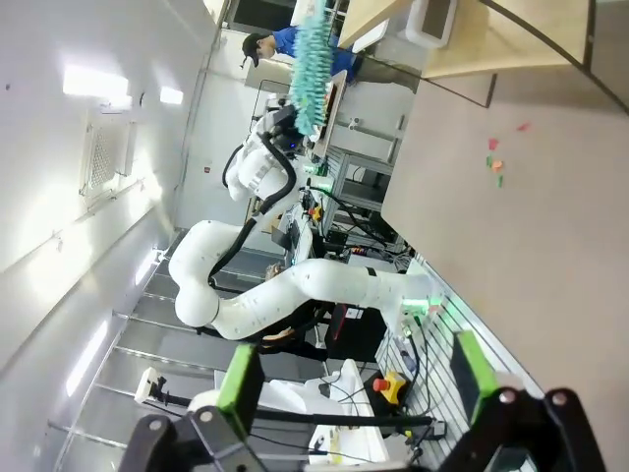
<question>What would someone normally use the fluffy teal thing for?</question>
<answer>It looks like a duster, which is normally used for wiping dust off surfaces.</answer>
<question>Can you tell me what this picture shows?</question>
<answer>A sideways view of a lab-like room with a white robot arm, a table with a few small colorful bits on it, a teal duster, a person in a blue top and dark cap, and black and green gripper fingers at the edge.</answer>
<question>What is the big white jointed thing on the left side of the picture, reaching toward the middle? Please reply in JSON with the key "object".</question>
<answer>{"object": "robot arm"}</answer>
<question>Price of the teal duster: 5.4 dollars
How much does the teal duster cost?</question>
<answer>The teal duster costs 5.4 dollars.</answer>
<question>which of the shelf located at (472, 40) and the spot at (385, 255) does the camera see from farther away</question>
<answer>the spot at (385, 255)</answer>
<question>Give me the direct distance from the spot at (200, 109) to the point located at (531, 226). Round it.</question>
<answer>567 cm</answer>
